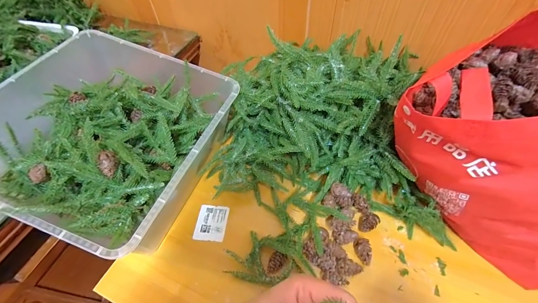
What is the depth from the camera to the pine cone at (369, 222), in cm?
39.8
